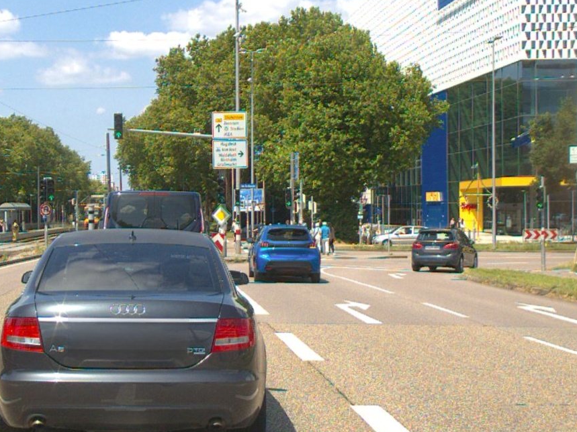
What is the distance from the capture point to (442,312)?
750 inches

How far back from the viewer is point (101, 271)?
843cm

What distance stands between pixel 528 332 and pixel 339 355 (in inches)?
175

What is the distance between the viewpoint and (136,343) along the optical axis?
660 cm

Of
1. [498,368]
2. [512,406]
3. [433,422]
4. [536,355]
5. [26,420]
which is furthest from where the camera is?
[536,355]

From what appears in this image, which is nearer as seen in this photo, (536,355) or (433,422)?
(433,422)

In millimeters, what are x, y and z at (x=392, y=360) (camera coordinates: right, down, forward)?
(1150, 1533, 12244)

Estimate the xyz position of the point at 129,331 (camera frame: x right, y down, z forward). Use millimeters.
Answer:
(-973, 675, 6575)

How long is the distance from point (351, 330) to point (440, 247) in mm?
24071

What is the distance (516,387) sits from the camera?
34.1 ft

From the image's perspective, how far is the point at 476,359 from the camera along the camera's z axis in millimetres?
12499

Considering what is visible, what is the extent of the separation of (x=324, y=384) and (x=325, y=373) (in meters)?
0.66

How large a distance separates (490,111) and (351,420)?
6085 centimetres

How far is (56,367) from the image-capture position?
6.38 meters

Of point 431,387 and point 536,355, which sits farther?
point 536,355

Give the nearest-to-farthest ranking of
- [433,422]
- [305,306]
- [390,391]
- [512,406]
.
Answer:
[433,422] → [512,406] → [390,391] → [305,306]

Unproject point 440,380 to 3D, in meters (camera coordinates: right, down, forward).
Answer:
(1.47, 1.54, 10.80)

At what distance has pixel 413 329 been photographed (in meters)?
16.0

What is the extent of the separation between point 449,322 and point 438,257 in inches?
878

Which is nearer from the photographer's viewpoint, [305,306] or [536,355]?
[536,355]

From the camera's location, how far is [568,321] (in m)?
17.8

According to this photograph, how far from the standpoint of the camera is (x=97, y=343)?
645cm

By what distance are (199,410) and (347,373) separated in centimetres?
470
